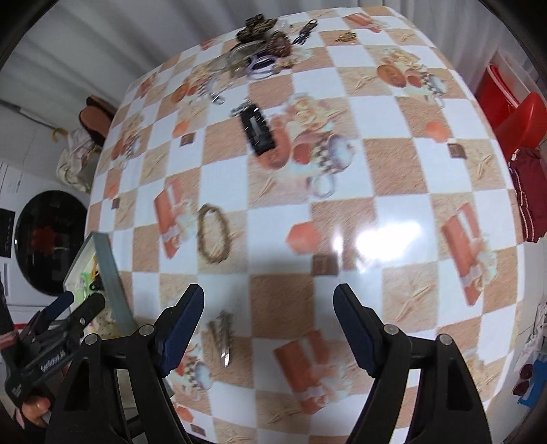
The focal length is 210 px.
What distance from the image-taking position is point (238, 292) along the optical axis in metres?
0.207

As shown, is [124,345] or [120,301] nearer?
[124,345]

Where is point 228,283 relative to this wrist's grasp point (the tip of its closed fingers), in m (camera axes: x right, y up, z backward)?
(-0.042, -0.017, -0.083)

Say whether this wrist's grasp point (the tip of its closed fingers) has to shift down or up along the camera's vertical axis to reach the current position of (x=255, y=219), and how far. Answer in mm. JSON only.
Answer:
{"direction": "up", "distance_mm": 51}

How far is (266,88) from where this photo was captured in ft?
0.788

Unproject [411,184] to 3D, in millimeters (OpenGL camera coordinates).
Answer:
(142, 48, -169)

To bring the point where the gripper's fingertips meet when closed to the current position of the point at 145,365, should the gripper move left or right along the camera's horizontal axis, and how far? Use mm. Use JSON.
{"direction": "left", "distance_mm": 42}

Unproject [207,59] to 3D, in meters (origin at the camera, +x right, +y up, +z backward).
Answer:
(-0.123, 0.352, -0.303)

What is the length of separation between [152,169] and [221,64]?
0.696ft

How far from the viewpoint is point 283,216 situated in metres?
0.206

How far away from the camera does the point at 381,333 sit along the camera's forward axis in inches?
2.65

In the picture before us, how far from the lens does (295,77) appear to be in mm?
229

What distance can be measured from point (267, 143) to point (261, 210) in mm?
75

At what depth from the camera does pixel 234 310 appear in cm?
20.6

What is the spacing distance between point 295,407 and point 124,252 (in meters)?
0.319

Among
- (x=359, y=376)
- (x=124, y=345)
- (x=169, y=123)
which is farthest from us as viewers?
(x=169, y=123)

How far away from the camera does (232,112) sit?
249 mm

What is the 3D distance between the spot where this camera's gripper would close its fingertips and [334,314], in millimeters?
85

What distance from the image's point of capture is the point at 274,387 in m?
0.179

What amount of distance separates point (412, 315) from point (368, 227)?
0.314 ft

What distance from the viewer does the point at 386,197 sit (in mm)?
176

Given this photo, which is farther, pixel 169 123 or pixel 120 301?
pixel 169 123

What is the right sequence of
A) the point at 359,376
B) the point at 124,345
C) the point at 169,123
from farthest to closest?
1. the point at 169,123
2. the point at 359,376
3. the point at 124,345

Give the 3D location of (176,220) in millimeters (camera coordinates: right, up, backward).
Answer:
(-115, 16, -247)

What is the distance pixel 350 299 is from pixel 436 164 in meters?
0.187

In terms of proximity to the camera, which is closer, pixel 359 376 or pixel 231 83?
pixel 359 376

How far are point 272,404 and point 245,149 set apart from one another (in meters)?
0.294
